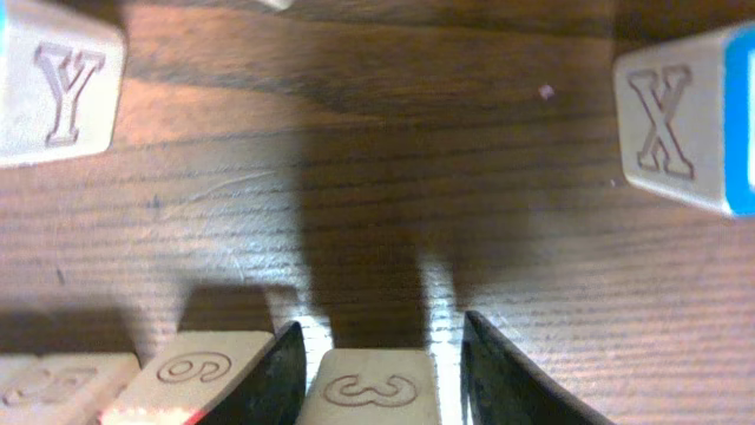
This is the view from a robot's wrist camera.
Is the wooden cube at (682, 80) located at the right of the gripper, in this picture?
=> Yes.
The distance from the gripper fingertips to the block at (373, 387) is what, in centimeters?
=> 1.1 centimeters.
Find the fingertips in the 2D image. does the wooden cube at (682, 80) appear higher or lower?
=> Higher.
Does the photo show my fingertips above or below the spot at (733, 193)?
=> Below.
